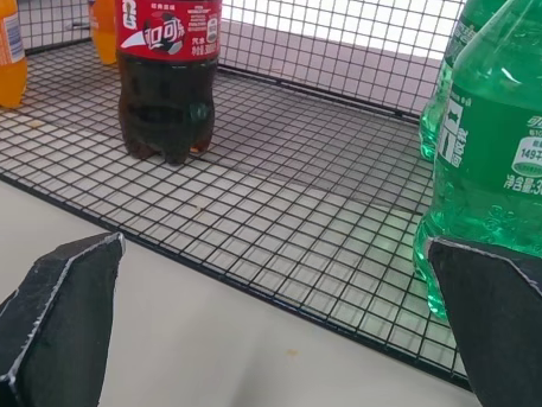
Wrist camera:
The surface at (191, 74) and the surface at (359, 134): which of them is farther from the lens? The surface at (359, 134)
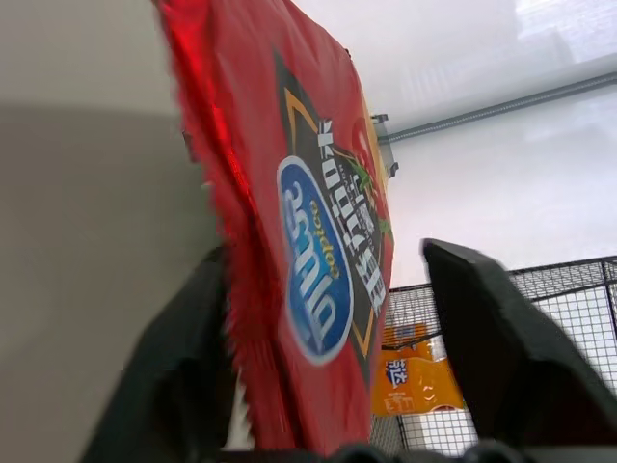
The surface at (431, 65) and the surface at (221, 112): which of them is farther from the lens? The surface at (431, 65)
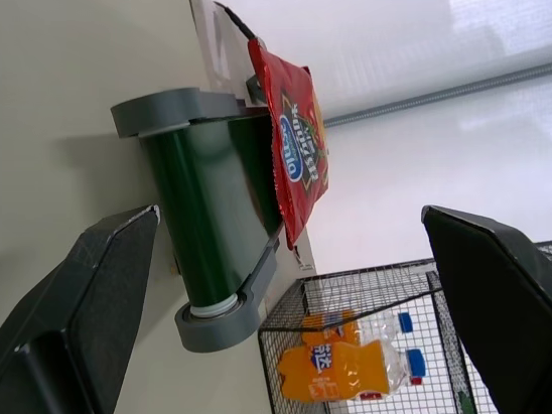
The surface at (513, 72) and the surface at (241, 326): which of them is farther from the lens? The surface at (513, 72)
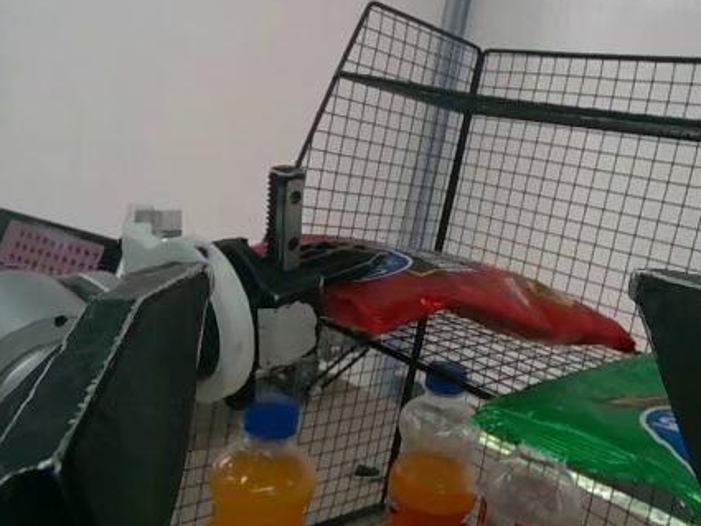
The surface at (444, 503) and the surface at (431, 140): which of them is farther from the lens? The surface at (431, 140)
